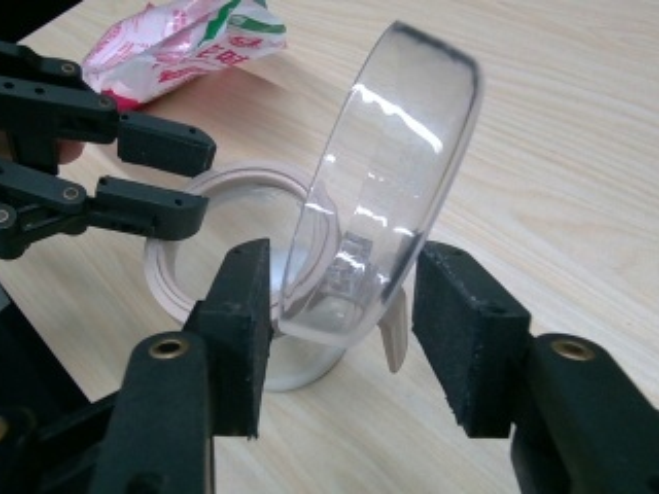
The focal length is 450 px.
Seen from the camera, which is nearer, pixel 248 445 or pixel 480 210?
pixel 248 445

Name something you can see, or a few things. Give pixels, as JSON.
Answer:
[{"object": "clear lid", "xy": [396, 173]}]

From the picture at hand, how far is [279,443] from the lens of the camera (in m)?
0.221

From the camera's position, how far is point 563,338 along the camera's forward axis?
0.238 ft

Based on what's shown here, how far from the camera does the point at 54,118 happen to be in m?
0.173

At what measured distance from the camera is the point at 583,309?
0.789ft

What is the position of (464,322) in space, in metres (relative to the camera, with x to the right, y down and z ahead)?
(0.024, 0.013, 0.080)

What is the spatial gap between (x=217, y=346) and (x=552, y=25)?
396mm

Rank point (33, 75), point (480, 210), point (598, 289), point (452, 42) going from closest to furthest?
point (33, 75) < point (598, 289) < point (480, 210) < point (452, 42)

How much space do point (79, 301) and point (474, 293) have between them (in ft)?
0.886

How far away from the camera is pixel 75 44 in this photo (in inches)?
16.88

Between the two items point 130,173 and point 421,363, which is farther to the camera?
point 130,173

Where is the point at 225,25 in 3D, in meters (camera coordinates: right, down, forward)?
(-0.059, -0.124, 0.247)

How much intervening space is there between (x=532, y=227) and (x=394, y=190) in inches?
8.20

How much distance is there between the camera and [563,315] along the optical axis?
0.787 ft

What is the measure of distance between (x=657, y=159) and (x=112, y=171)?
1.214 feet

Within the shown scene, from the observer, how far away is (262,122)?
339 mm

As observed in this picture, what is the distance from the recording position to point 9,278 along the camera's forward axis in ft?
0.953
